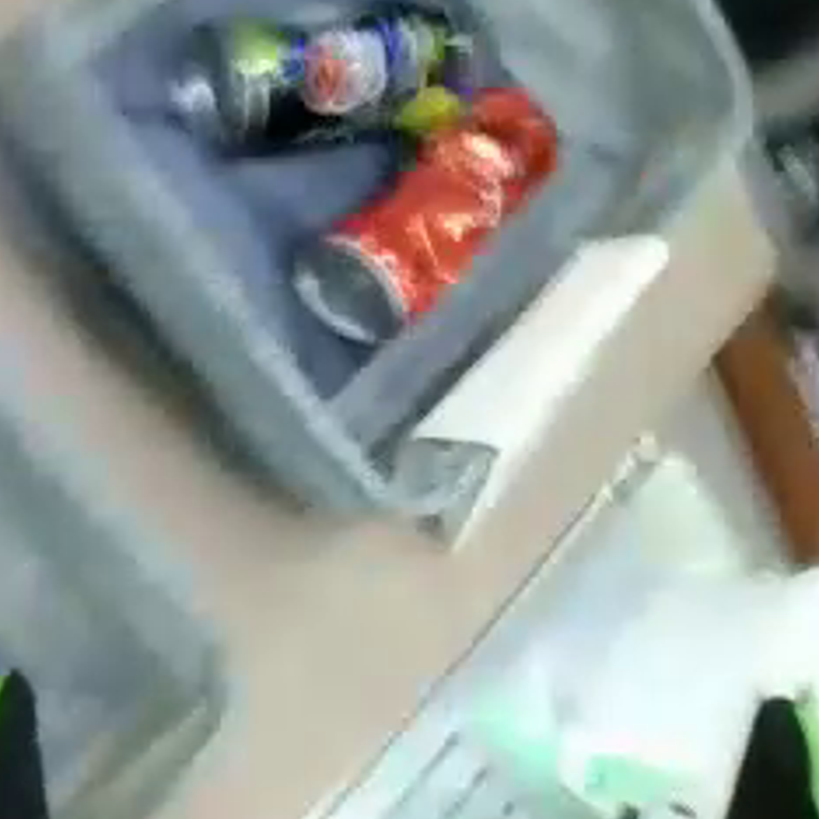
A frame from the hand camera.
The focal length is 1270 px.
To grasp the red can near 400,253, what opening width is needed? 4.3 cm
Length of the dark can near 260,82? 12.5 cm
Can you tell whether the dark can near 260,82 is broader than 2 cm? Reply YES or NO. YES
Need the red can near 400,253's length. 13.1 cm
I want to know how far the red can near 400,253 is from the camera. 49.1 cm
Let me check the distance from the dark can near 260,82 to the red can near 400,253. 8.6 cm
